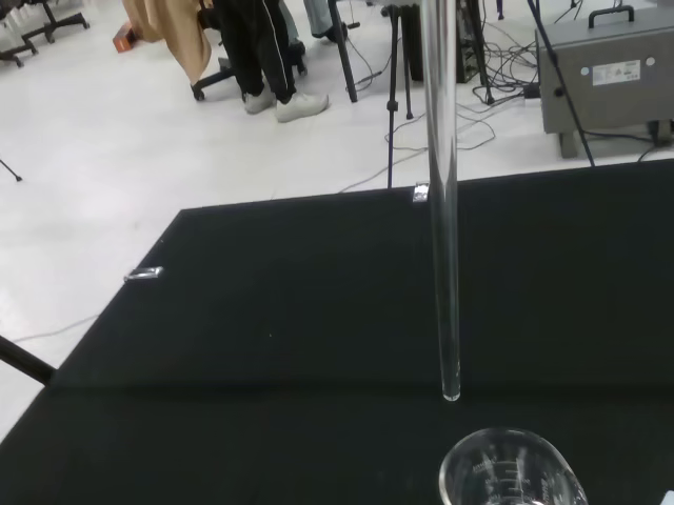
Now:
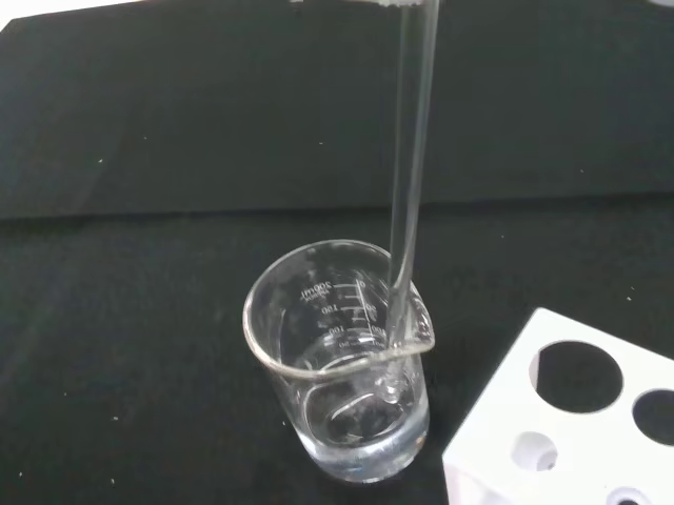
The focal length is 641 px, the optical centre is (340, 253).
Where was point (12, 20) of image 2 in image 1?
[181, 210]
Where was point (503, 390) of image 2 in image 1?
out of view
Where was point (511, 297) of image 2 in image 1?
[632, 472]
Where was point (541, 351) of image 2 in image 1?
out of view
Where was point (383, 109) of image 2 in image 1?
[501, 299]
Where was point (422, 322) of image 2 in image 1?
[579, 497]
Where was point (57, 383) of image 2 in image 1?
out of view
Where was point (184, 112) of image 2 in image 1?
[332, 295]
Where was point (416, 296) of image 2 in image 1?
[572, 475]
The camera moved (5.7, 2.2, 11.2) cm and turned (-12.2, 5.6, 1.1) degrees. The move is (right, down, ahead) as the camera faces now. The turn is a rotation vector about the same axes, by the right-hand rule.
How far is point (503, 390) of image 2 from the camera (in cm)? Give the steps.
In image 1: out of view, so can't triangulate
Depth by eye ≈ 22.3 cm
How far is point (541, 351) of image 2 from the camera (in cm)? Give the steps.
In image 1: out of view, so can't triangulate
Depth by eye ≈ 23.4 cm
